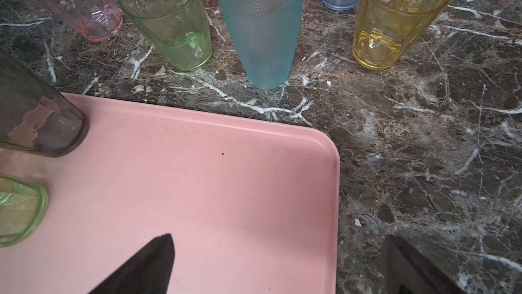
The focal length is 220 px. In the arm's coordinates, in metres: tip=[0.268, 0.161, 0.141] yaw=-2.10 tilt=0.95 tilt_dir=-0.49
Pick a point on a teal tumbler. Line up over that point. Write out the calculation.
Teal tumbler: pixel (260, 21)
Where the gripper would land: (282, 246)
Error right in the picture ≈ -0.011 m
Error up in the picture ≈ 0.158 m
Picture right, in the arm's axes = (cos(yaw), sin(yaw)) = (cos(-2.10), sin(-2.10)) = (-0.505, -0.863)
Picture up, in the arm's axes = (-sin(yaw), cos(yaw)) = (0.863, -0.505)
Move = error right × picture right + error up × picture up = -0.011 × (-0.505, -0.863) + 0.158 × (0.863, -0.505) = (0.142, -0.070) m
Goal = tip + move = (0.268, 0.161) + (0.142, -0.070) = (0.410, 0.091) m
Distance to move = √(0.142² + (-0.070)²) = 0.158 m
Already lined up (within 0.02 m)? 0.158 ≥ 0.02, so no
